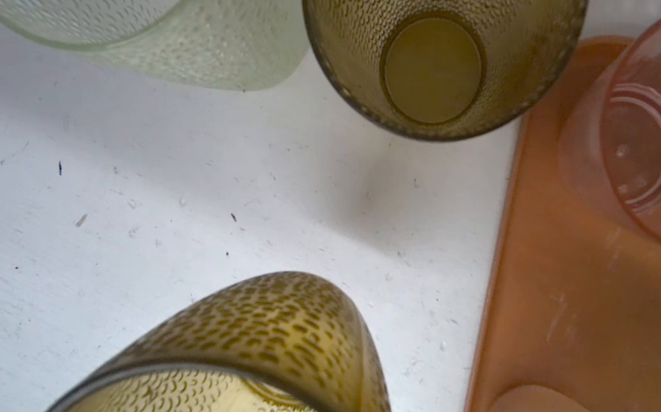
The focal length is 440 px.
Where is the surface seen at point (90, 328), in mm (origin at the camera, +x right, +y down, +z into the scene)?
(-127, 63, 256)

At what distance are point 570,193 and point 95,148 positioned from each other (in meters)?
0.242

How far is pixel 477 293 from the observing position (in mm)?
211

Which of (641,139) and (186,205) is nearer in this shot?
(641,139)

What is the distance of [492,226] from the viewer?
0.682 ft

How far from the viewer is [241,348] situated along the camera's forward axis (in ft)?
0.274

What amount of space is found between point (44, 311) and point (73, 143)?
3.46 inches

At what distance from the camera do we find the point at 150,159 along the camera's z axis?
9.56 inches

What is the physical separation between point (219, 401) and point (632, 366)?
189mm

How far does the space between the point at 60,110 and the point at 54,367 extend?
0.131 metres

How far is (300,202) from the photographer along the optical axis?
227 millimetres

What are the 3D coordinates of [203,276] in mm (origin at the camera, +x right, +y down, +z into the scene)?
(-64, 35, 241)

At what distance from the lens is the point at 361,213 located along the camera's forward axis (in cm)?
22.1

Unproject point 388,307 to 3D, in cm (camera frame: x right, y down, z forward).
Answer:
(3.1, 4.9, 22.1)

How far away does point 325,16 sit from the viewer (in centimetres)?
13.2

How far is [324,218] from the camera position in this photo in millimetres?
225

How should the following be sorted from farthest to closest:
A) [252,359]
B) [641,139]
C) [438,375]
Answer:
1. [438,375]
2. [641,139]
3. [252,359]

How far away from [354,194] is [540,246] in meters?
0.095

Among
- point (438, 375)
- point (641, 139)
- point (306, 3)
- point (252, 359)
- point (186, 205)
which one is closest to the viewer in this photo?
point (252, 359)

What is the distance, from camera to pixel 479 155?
20.7 cm

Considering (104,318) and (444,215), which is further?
(104,318)

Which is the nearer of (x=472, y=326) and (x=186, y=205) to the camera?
(x=472, y=326)

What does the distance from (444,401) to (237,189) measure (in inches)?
5.84
